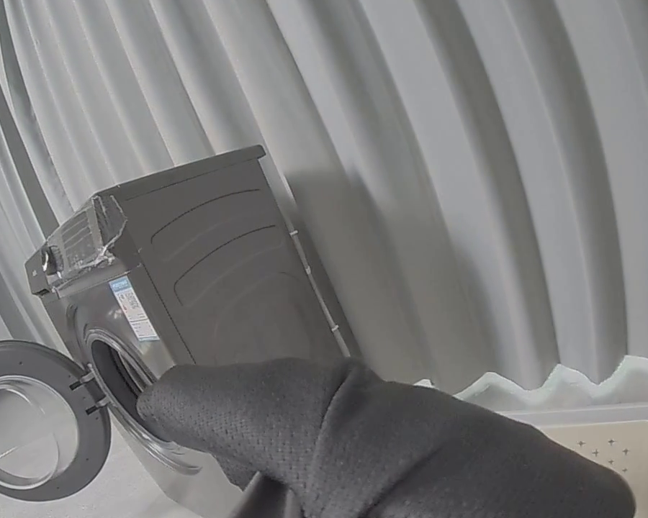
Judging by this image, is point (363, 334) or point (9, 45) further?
point (9, 45)

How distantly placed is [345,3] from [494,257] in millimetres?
685

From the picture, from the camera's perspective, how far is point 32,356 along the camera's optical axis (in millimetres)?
756

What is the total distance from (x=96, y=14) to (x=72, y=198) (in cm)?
85.0

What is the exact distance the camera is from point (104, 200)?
493 mm

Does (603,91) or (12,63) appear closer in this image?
(603,91)

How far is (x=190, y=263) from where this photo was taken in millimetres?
599

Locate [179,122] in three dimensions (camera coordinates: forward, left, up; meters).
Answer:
(1.113, 0.465, 0.441)

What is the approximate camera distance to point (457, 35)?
2.208 feet

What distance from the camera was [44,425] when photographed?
2.505ft

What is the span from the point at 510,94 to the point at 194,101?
0.85 metres

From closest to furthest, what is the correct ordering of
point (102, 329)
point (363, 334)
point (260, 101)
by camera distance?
point (102, 329)
point (260, 101)
point (363, 334)

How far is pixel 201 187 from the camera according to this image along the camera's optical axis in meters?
0.65

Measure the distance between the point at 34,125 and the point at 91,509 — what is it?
172.9 centimetres

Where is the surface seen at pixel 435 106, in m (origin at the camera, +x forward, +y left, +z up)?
(0.752, -0.241, 0.326)

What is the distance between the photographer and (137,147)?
3.990 ft

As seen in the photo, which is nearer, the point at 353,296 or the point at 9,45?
the point at 353,296

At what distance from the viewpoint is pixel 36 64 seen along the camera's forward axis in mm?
1352

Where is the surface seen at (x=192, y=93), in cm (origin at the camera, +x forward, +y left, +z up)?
(100.8, 38.7, 48.9)

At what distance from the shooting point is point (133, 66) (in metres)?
1.08

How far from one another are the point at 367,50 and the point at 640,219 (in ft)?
2.33

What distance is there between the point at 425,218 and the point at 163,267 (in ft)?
2.01

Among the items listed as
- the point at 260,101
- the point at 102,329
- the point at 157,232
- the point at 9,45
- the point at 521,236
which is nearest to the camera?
the point at 157,232
